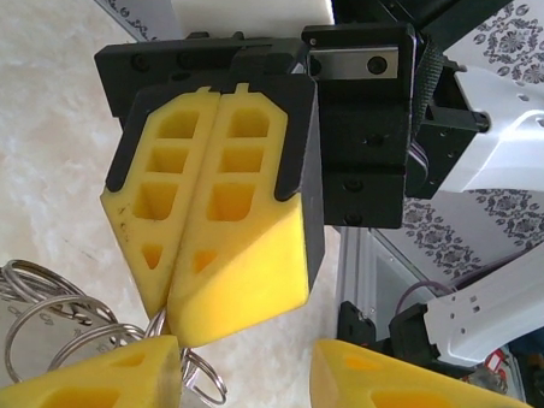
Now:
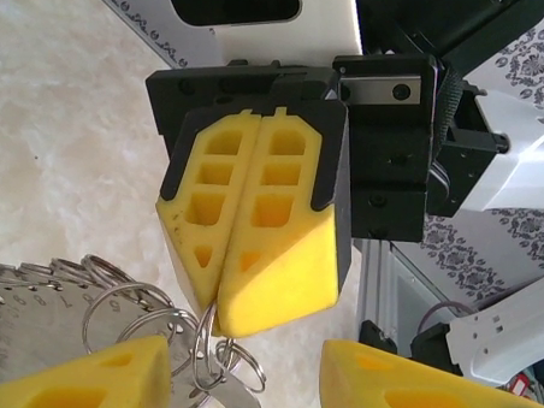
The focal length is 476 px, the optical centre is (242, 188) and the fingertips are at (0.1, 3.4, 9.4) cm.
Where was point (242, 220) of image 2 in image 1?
[197, 214]
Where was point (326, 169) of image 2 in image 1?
[292, 153]
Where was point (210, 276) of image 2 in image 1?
[159, 278]
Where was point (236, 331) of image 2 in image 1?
[190, 340]
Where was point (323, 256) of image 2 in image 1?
[289, 252]
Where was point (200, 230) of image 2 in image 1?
[149, 225]
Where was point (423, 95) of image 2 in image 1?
[400, 68]
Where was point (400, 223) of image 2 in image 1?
[376, 209]
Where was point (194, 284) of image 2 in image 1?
[141, 289]
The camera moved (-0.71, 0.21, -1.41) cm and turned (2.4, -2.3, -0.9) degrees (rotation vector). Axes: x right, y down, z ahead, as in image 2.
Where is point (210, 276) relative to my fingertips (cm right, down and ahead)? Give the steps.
In image 1: (159, 278)
Lens distortion: small
Corrected for the turn = (159, 278) rotated by (-2.4, 2.3, 0.9) degrees = (176, 297)
Disparity in x = 176 - 210 = -34 px
Pixels from centre = 176 - 242 = -66 px
Depth = (focal length * move right - pixels from centre * move ahead) / disparity = (476 * (-0.71) - (-66) * (-1.41)) / (-34) = (-337.96 - 93.06) / (-34) = -431.02 / (-34) = 12.7 cm
Right of the camera = (x - centre x) * depth / focal length = (210 - 242) * 12.7 / 476 = -0.9 cm
Down from the camera = (y - centre y) * depth / focal length = (276 - 188) * 12.7 / 476 = 2.3 cm
From the fingertips = (right, down, depth) - fingertips = (-0.9, 2.3, 12.7) - (0.1, 3.4, 9.4) = (-1.0, -1.1, 3.3) cm
Between the fingers? no
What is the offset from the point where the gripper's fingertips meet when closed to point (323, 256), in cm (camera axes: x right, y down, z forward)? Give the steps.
In image 1: (289, 252)
Lens distortion: small
Corrected for the turn = (289, 252) rotated by (-2.4, 2.3, 0.9) degrees = (308, 274)
Disparity in y = 274 - 256 = 18 px
Pixels from centre = 274 - 188 = 86 px
Depth = (focal length * move down - pixels from centre * move ahead) / disparity = (476 * 0.21 - 86 * (-1.41)) / 18 = (99.96 - (-121.26)) / 18 = 221.22 / 18 = 12.3 cm
Right of the camera = (x - centre x) * depth / focal length = (323 - 242) * 12.3 / 476 = 2.1 cm
Down from the camera = (y - centre y) * depth / focal length = (256 - 188) * 12.3 / 476 = 1.8 cm
From the fingertips = (right, down, depth) - fingertips = (2.1, 1.8, 12.3) - (0.1, 3.4, 9.4) = (2.0, -1.6, 2.9) cm
Between the fingers? no
